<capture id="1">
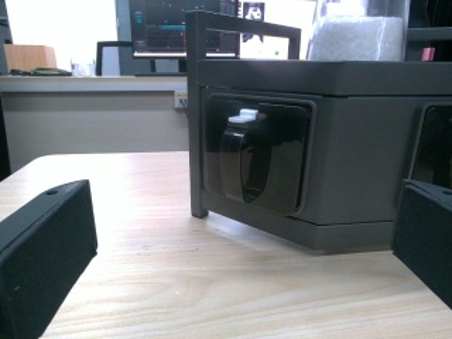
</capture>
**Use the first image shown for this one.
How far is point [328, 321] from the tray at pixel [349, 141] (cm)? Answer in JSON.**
{"result_cm": 10.7}

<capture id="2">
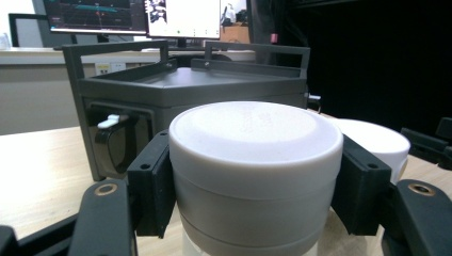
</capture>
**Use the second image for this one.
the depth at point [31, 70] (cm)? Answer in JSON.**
{"result_cm": 126.5}

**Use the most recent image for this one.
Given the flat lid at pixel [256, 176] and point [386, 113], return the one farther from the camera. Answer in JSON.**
{"result": "point [386, 113]"}

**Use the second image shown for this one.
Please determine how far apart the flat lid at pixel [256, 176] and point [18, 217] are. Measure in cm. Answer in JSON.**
{"result_cm": 32.3}

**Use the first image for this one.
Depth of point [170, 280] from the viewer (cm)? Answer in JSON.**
{"result_cm": 19.6}

